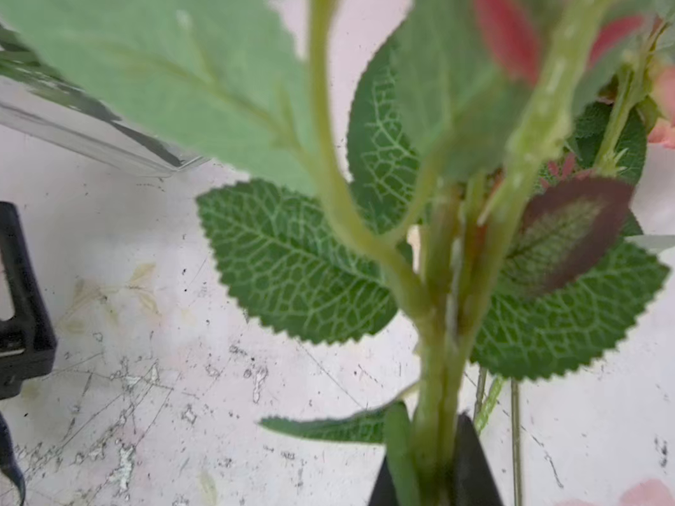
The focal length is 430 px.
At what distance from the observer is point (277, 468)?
335 millimetres

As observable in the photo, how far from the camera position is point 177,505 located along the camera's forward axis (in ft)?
1.249

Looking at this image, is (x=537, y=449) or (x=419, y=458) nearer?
(x=419, y=458)

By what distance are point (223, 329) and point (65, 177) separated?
0.214 metres

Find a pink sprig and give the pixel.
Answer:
(439, 328)

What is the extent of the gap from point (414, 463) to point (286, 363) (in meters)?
0.248

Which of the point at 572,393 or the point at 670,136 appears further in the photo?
the point at 572,393

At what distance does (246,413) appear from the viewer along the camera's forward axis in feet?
1.137

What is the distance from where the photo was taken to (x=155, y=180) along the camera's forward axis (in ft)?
1.268

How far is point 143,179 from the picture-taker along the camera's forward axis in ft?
1.288

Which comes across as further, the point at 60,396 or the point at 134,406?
the point at 60,396

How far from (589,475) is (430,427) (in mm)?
212

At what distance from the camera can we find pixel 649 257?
0.070 meters

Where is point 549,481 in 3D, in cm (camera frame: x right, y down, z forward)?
(12.3, 12.2, 24.2)

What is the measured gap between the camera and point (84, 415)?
0.429 meters

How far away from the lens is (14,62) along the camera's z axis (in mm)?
233

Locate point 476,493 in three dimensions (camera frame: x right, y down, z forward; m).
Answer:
(0.024, 0.037, 0.073)

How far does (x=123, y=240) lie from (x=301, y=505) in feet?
0.798
